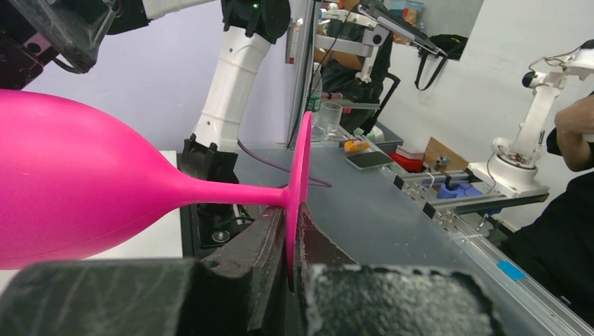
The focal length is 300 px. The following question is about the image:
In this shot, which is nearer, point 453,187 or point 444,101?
point 453,187

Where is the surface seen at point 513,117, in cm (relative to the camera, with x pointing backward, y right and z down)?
(-203.9, 144.2, -36.2)

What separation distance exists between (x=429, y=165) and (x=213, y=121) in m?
2.622

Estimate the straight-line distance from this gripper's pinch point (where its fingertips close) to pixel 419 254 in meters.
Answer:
0.515

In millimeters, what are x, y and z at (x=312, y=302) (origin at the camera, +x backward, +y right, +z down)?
(-31, 1, 14)

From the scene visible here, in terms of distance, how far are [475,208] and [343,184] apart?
12.89 inches

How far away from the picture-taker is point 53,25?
138 mm

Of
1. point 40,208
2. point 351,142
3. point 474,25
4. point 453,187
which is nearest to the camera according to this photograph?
point 40,208

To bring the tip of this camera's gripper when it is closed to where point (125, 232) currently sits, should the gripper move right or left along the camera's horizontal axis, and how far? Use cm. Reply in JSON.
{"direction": "left", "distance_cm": 6.9}

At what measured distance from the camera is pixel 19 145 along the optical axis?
0.358 ft

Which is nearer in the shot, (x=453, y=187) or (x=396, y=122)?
(x=453, y=187)

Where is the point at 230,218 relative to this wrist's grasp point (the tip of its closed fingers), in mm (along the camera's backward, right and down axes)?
(-420, -127, 71)

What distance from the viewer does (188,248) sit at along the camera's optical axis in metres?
0.507

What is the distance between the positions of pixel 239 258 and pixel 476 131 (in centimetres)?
262.0

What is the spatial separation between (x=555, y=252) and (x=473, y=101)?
6.102 feet

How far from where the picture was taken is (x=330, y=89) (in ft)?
5.038

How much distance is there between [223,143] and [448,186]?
0.628 meters

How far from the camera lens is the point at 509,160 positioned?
79.4cm

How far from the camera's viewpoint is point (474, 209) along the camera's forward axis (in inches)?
29.01

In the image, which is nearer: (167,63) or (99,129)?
(99,129)

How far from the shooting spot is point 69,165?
0.114 metres

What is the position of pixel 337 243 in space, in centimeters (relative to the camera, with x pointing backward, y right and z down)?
(-57.4, 7.0, 13.7)

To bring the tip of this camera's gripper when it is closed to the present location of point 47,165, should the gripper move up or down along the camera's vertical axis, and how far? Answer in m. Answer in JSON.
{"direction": "up", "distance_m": 0.019}

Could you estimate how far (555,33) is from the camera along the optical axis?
178.8 centimetres

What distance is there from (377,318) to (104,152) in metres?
0.127

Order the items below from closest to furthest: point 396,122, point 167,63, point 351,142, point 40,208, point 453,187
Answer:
point 40,208 → point 167,63 → point 453,187 → point 351,142 → point 396,122

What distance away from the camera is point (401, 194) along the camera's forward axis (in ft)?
2.513
